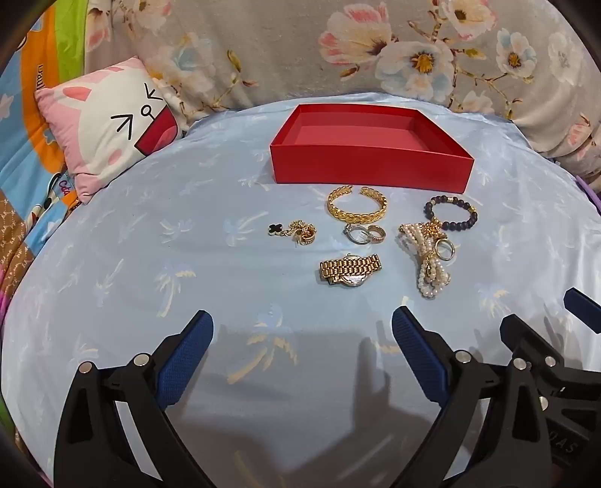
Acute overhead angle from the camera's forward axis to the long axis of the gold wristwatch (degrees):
83
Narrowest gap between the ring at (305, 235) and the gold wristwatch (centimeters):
3.3
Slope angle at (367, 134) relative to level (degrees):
4
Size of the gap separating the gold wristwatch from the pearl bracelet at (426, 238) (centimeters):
2.7
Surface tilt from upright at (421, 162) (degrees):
1
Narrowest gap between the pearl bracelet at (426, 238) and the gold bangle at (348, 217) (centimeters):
2.9
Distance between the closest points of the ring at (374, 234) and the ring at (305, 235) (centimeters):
2.6
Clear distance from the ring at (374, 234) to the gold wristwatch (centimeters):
2.2
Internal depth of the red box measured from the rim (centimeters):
4.7
